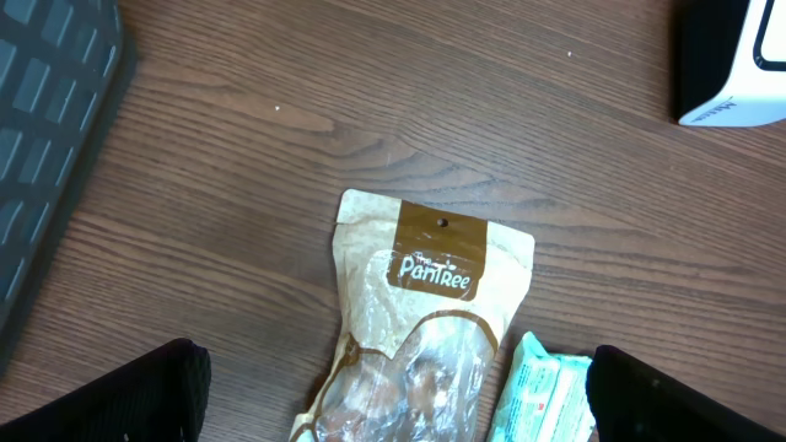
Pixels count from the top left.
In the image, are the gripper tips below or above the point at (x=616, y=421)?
Above.

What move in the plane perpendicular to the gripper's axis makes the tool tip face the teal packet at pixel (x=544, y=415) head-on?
4.3 inches to the right / 7.1 inches down.

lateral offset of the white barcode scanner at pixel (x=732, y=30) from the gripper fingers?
9.3 inches to the right.

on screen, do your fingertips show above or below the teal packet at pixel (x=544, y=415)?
Above.

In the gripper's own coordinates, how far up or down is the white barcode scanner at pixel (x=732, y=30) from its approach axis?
2.8 inches up.

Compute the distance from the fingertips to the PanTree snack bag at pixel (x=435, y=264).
Roughly 7.5 inches.

